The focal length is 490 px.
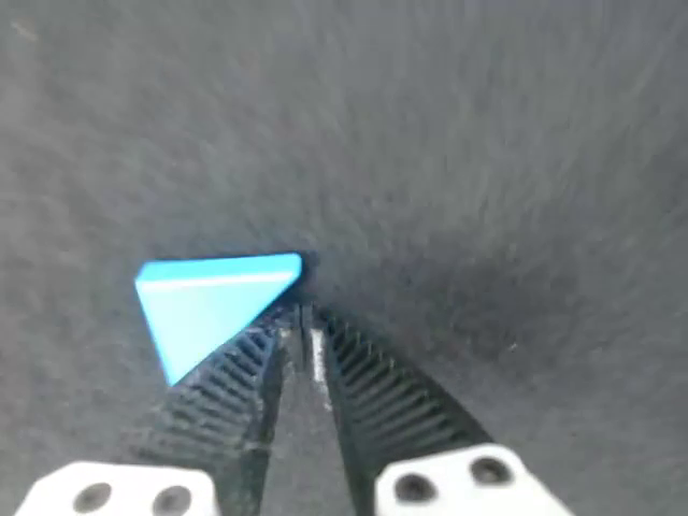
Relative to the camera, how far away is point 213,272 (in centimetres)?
11.5

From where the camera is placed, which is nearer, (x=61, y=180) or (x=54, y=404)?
(x=61, y=180)

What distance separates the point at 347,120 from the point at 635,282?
0.267ft

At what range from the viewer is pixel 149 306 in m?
0.115

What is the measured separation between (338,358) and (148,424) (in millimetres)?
39

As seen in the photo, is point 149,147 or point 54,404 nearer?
point 149,147

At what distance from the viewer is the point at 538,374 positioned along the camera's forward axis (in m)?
0.132

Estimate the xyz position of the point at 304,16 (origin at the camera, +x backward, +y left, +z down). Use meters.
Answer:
(-0.096, 0.007, -0.046)

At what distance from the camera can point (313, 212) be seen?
0.112m

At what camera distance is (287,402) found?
0.134 m

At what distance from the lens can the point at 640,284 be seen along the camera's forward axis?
0.397 feet

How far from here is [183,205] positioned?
0.111m

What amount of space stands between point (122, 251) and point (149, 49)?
4.6cm

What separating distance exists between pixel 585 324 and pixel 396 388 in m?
0.060

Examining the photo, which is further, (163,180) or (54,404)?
(54,404)

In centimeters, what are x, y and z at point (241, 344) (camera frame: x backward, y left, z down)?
(-10.8, 2.1, 2.1)

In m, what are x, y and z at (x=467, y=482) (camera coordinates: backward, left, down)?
(-0.075, -0.020, 0.035)

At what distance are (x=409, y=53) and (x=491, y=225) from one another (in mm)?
43

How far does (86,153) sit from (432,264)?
0.082 metres

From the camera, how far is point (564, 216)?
0.114m

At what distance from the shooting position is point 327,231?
0.375ft
